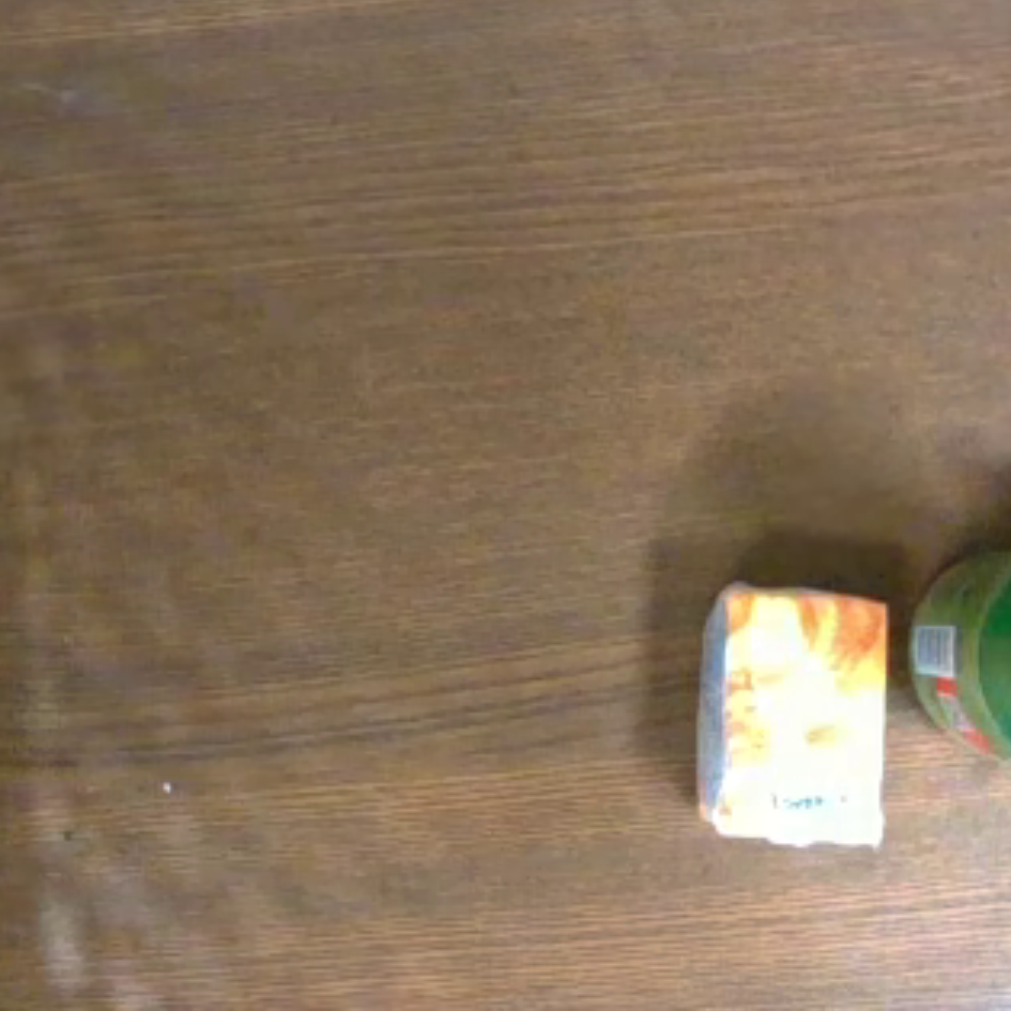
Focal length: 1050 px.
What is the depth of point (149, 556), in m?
0.37
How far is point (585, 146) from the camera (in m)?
0.39
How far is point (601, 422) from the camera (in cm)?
36.7
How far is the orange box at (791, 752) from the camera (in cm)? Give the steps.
Actual span ≈ 7.7 cm
Edges: (789, 845), (795, 589)
Span in pixels = sqrt((795 - 789)^2 + (845 - 589)^2) = 256 px
Depth = focal length * actual span / span in pixels = 1050 * 7.7 / 256 = 31.6 cm
